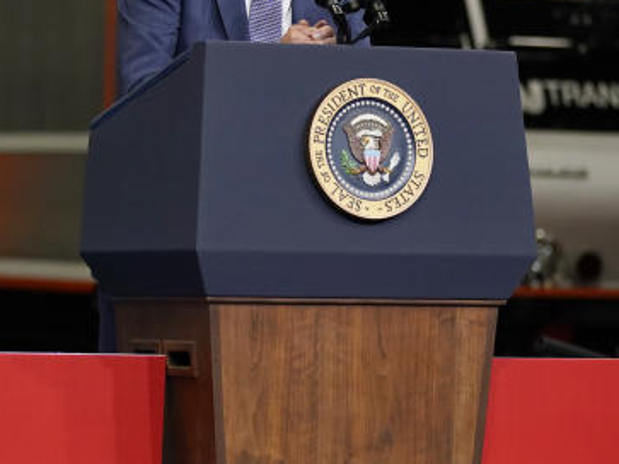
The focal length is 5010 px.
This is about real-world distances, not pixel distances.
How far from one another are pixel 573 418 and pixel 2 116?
14285 millimetres

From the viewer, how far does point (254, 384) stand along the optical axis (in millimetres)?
10446

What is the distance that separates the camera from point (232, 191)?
33.5 ft

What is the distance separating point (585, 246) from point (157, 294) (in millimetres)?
12068

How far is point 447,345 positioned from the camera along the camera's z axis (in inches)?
419

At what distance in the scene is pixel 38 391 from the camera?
37.8 feet

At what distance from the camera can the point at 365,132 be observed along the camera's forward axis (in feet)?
33.9

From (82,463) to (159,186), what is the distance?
116cm

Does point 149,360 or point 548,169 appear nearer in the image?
point 149,360

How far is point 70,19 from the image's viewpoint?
25.0 m

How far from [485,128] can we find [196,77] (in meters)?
0.72

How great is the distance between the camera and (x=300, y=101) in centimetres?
1030

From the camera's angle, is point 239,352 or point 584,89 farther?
point 584,89

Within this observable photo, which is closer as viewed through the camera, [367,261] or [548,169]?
[367,261]

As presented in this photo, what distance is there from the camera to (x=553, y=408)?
39.9 feet

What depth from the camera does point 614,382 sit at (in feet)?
40.4

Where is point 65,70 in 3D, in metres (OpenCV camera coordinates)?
(-1.22, -0.81, 25.11)

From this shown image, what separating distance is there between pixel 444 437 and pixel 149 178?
0.84 metres

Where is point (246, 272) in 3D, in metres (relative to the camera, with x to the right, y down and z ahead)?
(-0.13, 0.08, 10.26)

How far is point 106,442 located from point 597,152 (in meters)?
11.7

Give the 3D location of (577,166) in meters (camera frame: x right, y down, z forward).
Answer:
(1.22, -0.30, 22.87)
